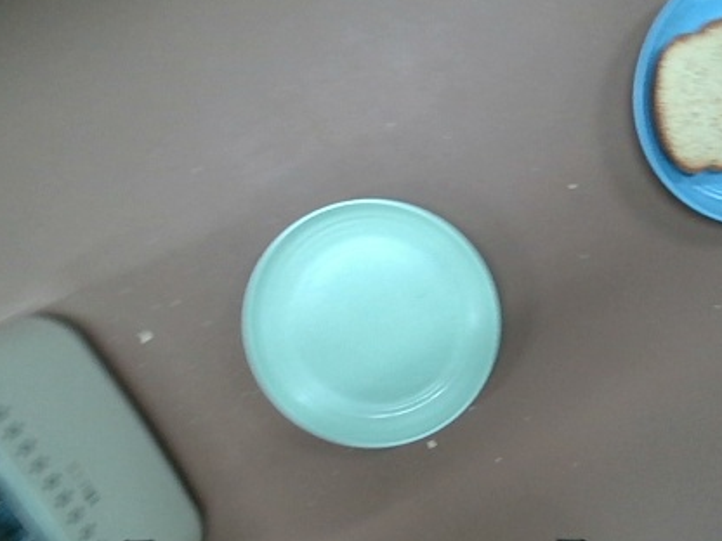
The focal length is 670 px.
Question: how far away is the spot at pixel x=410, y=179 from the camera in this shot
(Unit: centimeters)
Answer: 52.8 cm.

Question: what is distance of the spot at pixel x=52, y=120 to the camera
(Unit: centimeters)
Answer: 54.3 cm.

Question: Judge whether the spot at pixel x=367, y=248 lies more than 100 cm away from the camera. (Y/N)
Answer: N.

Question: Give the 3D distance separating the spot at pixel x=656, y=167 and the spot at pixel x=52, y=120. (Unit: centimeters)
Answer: 46.5 cm.

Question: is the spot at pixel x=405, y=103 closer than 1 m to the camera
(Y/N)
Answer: Y.

